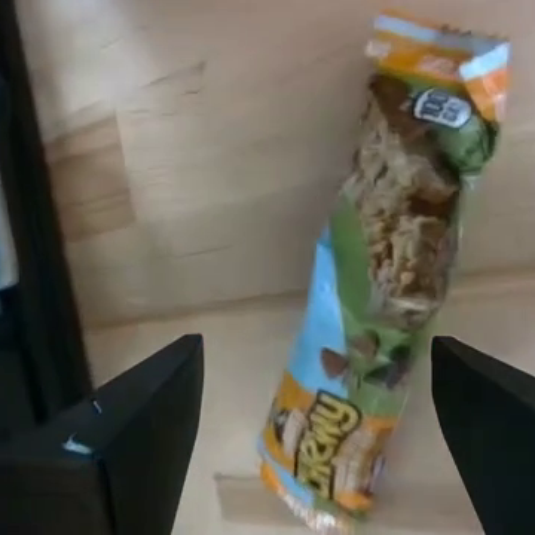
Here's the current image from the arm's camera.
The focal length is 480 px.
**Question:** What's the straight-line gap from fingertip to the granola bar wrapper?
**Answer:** It's 31 mm.

